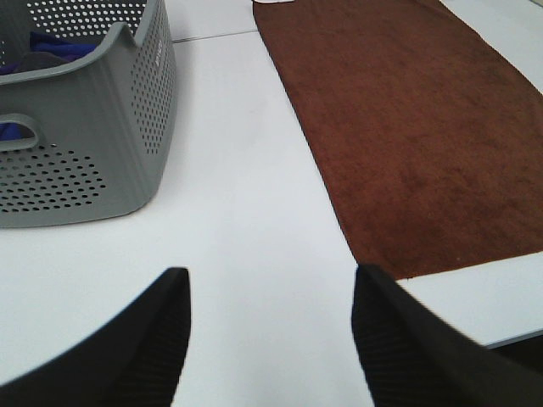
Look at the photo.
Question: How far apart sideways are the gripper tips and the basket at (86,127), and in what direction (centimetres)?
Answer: Maybe 14.8 cm left.

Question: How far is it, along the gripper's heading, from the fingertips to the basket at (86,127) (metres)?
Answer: I'd say 0.243 m.

